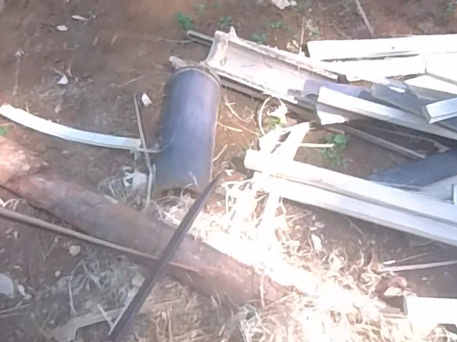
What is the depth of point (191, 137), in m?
0.750
